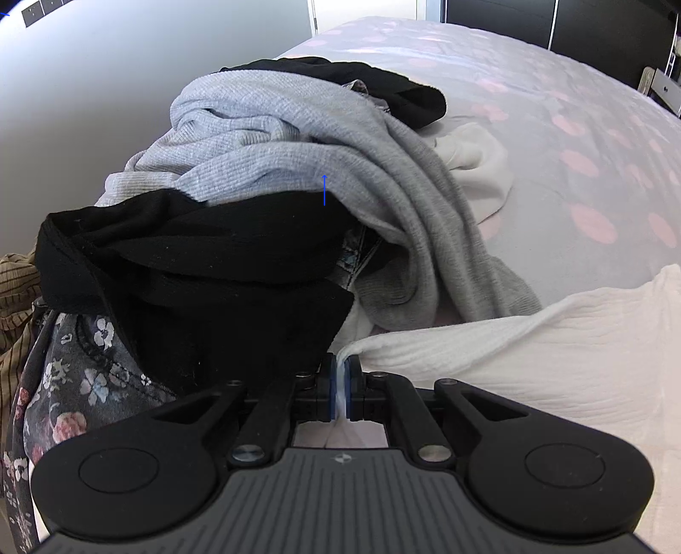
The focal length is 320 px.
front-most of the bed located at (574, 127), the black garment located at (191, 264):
the black garment
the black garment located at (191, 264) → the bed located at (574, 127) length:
66.5 cm
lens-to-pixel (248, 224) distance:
13.4 cm
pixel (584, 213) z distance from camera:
31.3 cm
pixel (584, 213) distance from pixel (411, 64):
50.2 cm
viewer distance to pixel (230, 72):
17.0 cm
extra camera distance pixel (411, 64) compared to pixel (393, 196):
42.6 cm
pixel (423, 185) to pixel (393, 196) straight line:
3.4 cm
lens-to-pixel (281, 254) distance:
13.7 cm
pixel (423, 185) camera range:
17.1 cm
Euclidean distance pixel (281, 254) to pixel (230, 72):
14.2 cm
